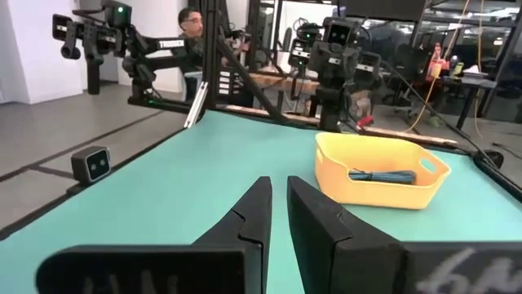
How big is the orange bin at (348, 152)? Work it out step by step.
Actual span ≈ 19.1 cm
Edge pixels: (316, 166), (446, 177)
Span in the image = √((446 − 316)² + (177 − 166)²) = 130 px
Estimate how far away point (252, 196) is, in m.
0.084
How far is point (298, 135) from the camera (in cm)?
67.6
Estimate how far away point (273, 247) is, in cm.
31.9
